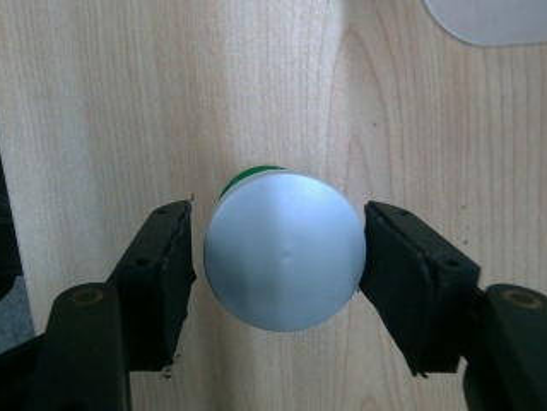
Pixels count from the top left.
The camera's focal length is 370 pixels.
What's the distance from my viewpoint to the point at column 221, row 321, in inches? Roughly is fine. 6 inches or so.
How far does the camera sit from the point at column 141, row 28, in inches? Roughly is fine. Approximately 5 inches.
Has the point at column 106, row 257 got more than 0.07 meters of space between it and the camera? Yes
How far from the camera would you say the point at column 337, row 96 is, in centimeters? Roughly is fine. Depth: 14 centimeters.
